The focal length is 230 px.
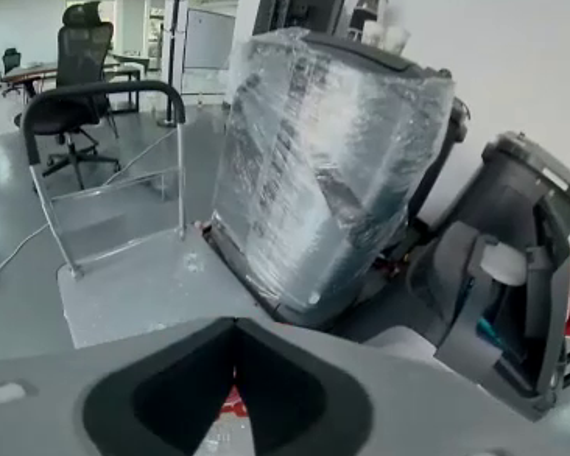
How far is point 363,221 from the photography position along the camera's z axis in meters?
0.659

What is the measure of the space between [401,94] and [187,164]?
72.15 inches

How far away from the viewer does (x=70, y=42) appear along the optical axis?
2.895ft

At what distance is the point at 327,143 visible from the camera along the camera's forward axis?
58.5 centimetres

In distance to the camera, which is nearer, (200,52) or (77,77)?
(77,77)

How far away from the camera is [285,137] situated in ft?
2.101

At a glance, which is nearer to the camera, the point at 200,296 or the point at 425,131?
the point at 425,131

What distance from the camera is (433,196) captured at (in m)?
1.846

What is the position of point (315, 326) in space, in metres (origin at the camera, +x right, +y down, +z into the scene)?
(0.126, 0.384, 0.913)

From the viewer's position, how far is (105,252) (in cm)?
79.4

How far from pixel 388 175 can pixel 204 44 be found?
3709 millimetres

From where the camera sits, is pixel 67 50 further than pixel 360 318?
Yes

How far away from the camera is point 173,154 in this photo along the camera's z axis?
1.941 metres

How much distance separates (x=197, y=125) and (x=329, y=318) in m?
2.661

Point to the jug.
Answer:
(226, 405)

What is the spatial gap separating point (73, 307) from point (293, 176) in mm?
879

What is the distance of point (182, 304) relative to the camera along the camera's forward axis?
79.4cm

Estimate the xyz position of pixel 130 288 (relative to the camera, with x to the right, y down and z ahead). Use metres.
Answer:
(-0.568, 0.242, 0.748)
